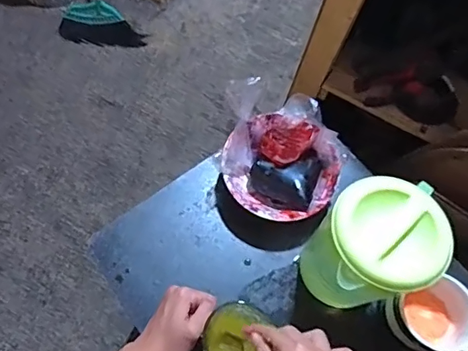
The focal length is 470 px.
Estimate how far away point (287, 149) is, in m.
0.60
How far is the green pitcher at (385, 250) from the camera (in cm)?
53.5
